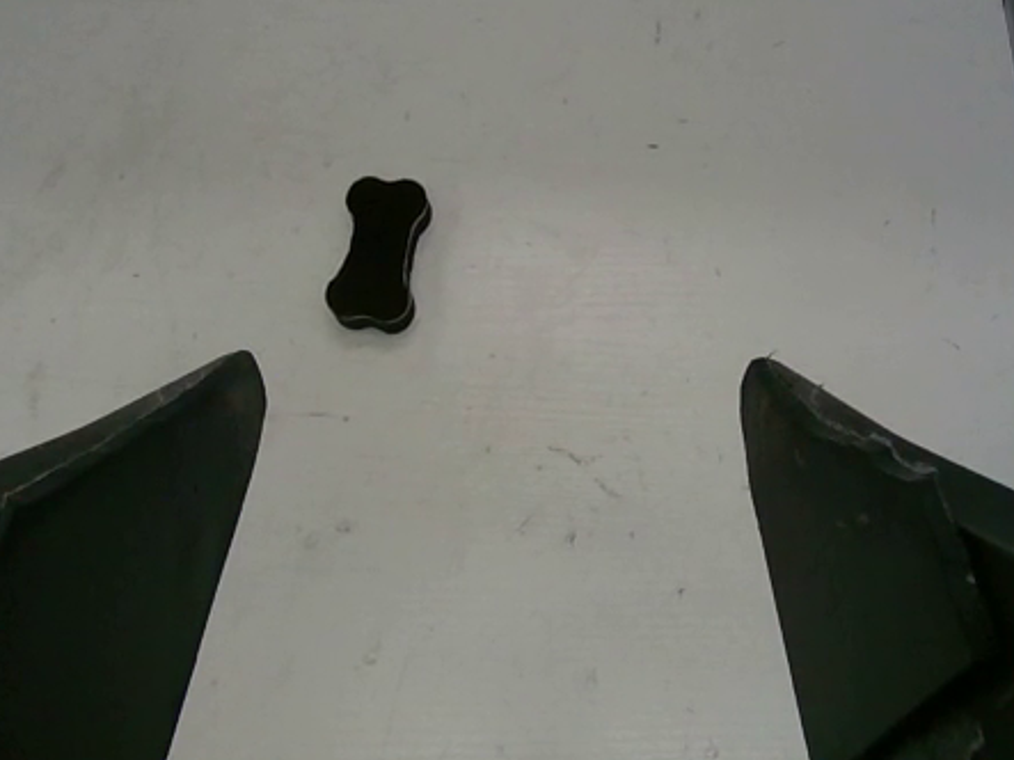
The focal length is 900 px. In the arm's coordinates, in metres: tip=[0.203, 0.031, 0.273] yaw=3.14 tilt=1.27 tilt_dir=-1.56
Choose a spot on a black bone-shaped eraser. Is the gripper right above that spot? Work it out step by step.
Black bone-shaped eraser: at (369, 296)
Spot straight below the gripper: (541, 536)
Gap right in the picture ≈ -0.079 m
Gap up in the picture ≈ 0.104 m
Picture right, in the arm's axes = (cos(yaw), sin(yaw)) = (cos(3.14), sin(3.14)) = (-1.000, 0.002)
Picture up, in the arm's axes = (-sin(yaw), cos(yaw)) = (-0.002, -1.000)
Move = gap right × picture right + gap up × picture up = -0.079 × (-1.000, 0.002) + 0.104 × (-0.002, -1.000) = (0.079, -0.104) m
Target = tip + move = (0.203, 0.031) + (0.079, -0.104) = (0.282, -0.073) m
Length of the move = √(0.079² + (-0.104)²) = 0.131 m
Lined up (within 0.02 m)? 0.131 ≥ 0.02, so no
